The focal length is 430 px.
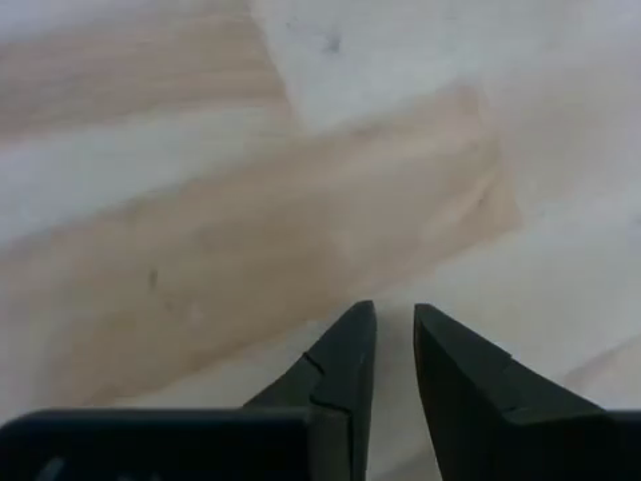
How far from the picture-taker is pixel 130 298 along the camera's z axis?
10.2 centimetres

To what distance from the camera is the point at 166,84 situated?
4.08 inches

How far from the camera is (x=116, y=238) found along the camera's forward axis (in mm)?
102

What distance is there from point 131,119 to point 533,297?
0.109 m

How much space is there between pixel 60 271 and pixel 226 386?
0.148 ft

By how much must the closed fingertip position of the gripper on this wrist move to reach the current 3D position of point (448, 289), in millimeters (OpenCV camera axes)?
(14, -7, 1)

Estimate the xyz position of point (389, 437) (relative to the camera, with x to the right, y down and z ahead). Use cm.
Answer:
(1.7, 4.9, 10.6)

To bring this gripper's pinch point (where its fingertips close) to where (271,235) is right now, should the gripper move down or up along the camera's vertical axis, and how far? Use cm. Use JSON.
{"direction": "up", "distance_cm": 2.1}

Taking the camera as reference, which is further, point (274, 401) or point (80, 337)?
point (80, 337)

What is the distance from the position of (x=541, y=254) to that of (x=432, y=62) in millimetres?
59

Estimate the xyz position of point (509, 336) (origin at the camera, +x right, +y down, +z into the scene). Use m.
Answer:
(0.050, 0.025, 0.110)

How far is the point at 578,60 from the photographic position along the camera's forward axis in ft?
0.384

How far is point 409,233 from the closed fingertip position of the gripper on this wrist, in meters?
0.022

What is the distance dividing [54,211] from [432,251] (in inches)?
3.49

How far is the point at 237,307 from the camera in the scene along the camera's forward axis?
4.11 inches

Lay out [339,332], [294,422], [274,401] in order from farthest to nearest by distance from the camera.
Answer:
[339,332]
[274,401]
[294,422]

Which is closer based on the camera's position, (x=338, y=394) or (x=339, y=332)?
(x=338, y=394)

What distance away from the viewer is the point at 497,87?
114 mm

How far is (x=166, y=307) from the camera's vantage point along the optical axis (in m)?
0.103

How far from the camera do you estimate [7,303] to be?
3.88 inches

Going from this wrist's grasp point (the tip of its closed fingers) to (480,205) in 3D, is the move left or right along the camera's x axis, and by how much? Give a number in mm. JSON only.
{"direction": "right", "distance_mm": 24}

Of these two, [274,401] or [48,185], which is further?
[48,185]

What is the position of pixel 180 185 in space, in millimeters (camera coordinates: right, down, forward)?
(-32, -13, 104)

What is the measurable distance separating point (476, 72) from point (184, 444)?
112 mm

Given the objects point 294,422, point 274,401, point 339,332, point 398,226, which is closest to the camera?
point 294,422

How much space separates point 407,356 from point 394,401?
0.011 meters

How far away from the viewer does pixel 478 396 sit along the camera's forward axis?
62 mm
